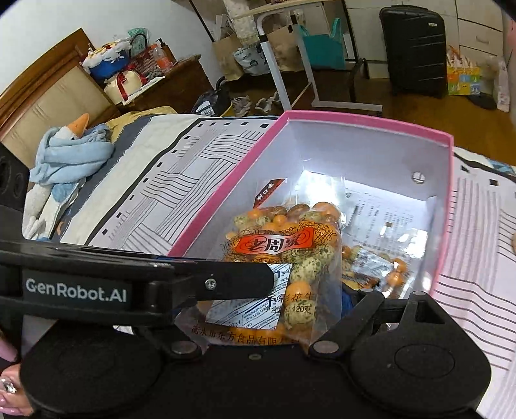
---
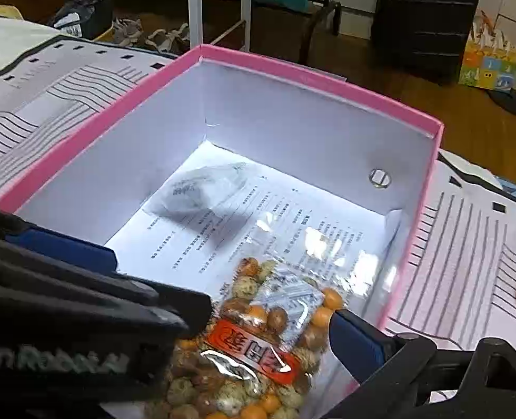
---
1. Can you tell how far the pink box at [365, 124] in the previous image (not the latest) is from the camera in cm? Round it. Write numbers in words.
Twenty-two centimetres.
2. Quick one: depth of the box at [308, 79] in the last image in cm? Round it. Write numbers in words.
Twenty-seven centimetres.
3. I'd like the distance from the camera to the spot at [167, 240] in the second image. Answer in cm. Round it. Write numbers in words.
Twenty-nine centimetres.
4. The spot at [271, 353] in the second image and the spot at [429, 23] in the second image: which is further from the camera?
The spot at [429, 23] in the second image.
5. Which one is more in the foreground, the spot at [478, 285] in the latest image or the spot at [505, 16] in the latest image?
The spot at [478, 285] in the latest image.
